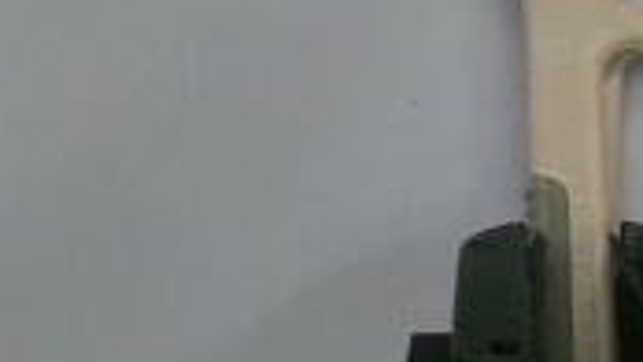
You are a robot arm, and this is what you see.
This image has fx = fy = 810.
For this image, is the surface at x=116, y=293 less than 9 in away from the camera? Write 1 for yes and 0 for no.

1

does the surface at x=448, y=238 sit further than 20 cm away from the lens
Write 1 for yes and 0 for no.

0

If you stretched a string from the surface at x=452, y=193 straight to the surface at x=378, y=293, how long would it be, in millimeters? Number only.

18

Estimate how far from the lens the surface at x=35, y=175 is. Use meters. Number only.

0.133

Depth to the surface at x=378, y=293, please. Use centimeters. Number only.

11.5

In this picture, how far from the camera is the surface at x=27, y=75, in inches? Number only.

5.5

